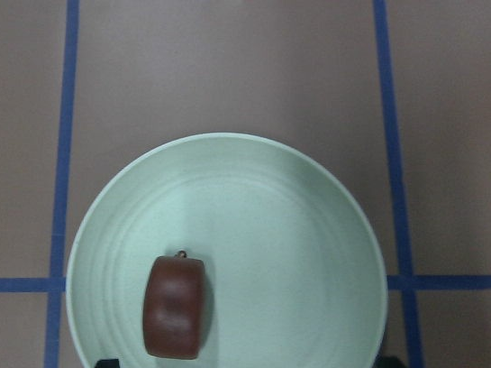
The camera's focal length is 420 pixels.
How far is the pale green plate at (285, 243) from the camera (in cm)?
27.2
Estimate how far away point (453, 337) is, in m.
0.281
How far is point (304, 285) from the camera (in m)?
0.285
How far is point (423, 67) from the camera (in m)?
0.320
